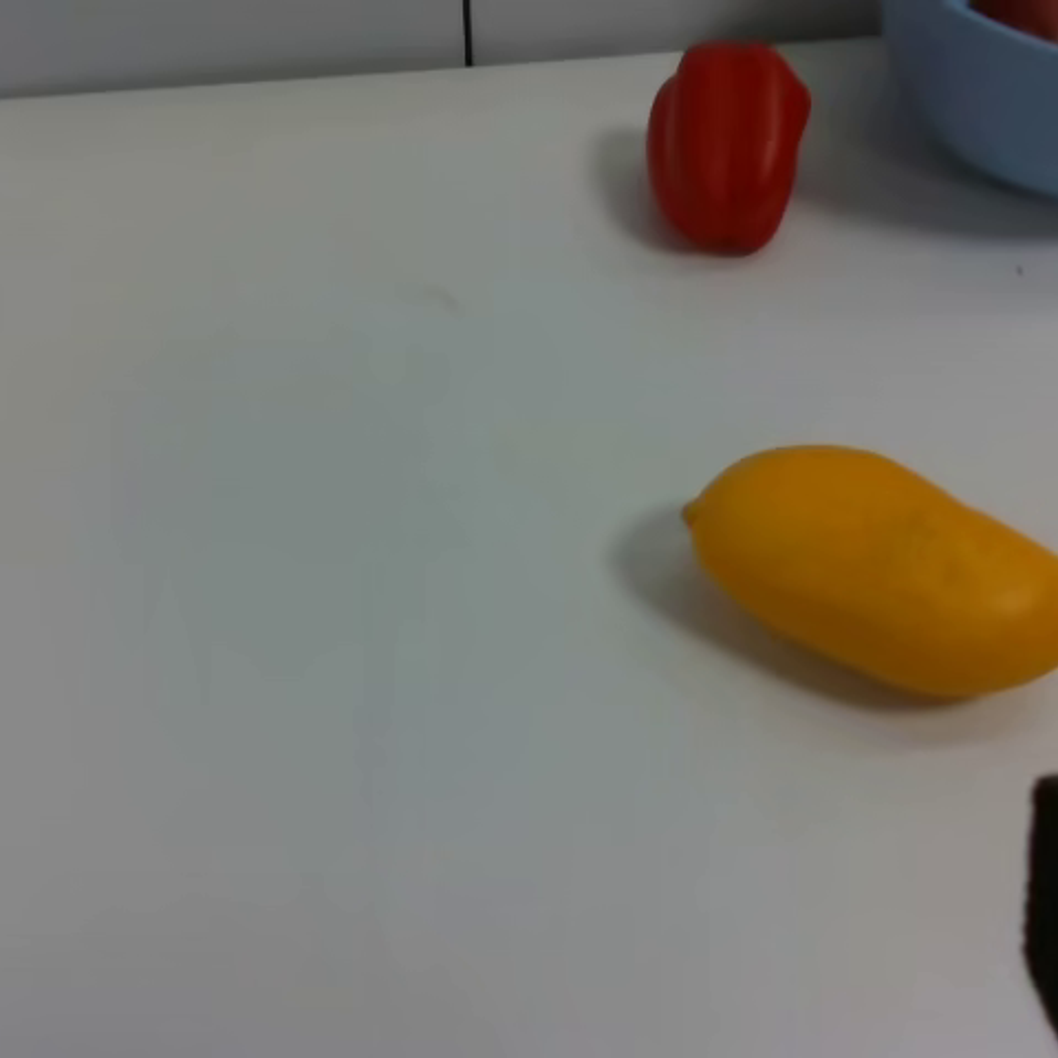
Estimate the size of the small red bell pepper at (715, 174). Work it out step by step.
Physical span ≈ 8.2 cm
Opposite edges: (700, 245), (745, 45)
Apparent span = √((745 − 700)² + (245 − 45)²) = 205 px
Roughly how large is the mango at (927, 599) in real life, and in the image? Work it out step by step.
Physical span ≈ 10.7 cm
Opposite edges: (717, 478), (1050, 670)
Apparent span = √((1050 − 717)² + (670 − 478)²) = 384 px
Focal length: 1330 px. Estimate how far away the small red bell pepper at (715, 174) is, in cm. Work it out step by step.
Distance from the camera = focal length × physical span / apparent span = 1330 × 8.2 / 205 = 53.2 cm
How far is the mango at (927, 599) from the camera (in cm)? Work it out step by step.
Distance from the camera = focal length × physical span / apparent span = 1330 × 10.7 / 384 = 37.1 cm
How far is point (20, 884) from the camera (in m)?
0.37
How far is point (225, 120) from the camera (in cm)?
63.0
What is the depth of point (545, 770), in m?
0.40
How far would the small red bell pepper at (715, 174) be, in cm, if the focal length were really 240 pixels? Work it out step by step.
Distance from the camera = focal length × physical span / apparent span = 240 × 8.2 / 205 = 9.6 cm
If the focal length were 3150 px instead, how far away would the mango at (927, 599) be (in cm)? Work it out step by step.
Distance from the camera = focal length × physical span / apparent span = 3150 × 10.7 / 384 = 87.8 cm
